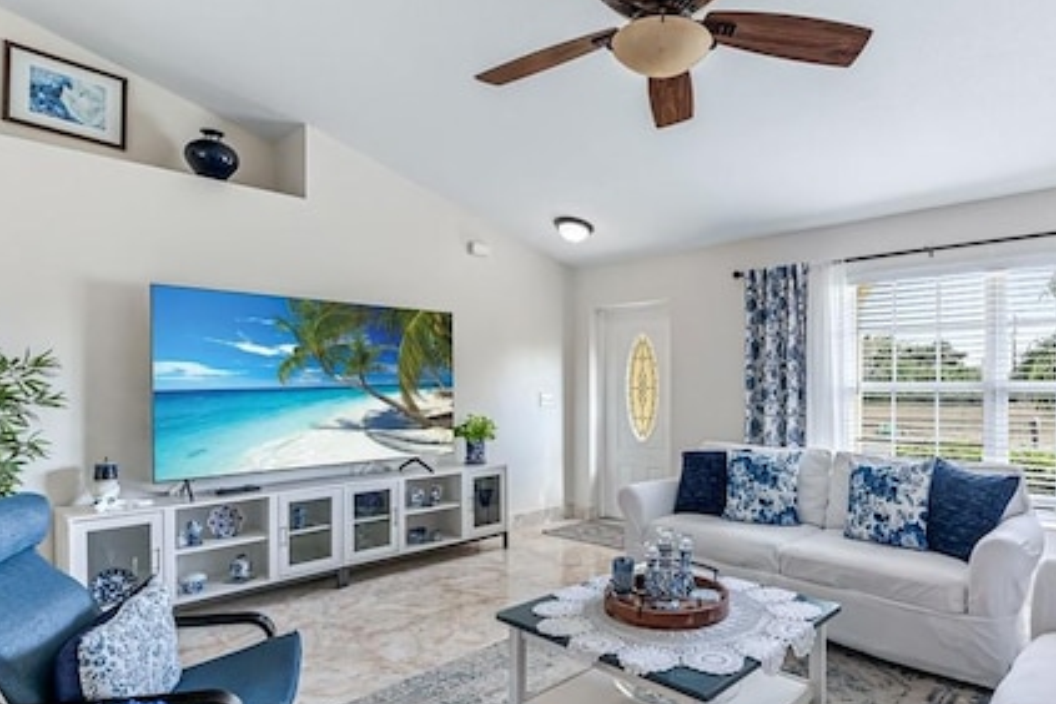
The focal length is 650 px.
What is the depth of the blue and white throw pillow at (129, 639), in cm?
171.8
